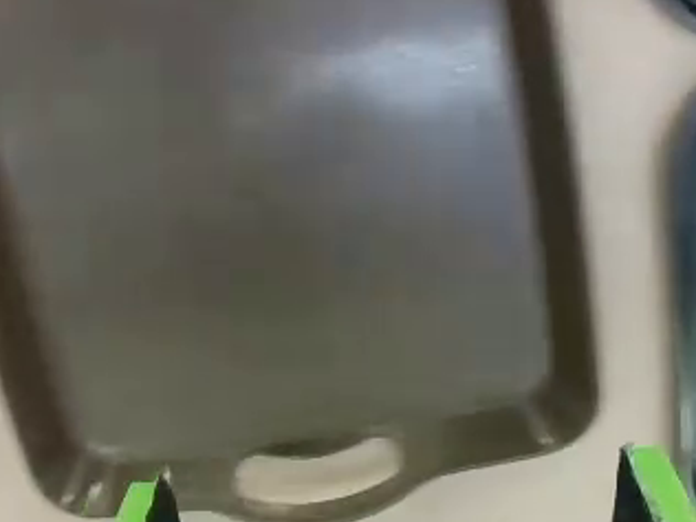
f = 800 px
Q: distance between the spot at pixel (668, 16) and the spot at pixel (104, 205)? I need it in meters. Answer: Roughly 0.281 meters.
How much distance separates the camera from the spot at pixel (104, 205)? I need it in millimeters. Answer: Roughly 363 millimeters.
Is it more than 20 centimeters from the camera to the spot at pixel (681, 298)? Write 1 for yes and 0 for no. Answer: 1
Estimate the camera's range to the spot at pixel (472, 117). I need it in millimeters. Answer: Roughly 356 millimeters.
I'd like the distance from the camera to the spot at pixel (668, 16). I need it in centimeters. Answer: Roughly 34.7 centimeters.
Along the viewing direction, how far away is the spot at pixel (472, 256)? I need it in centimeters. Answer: Roughly 37.4 centimeters.
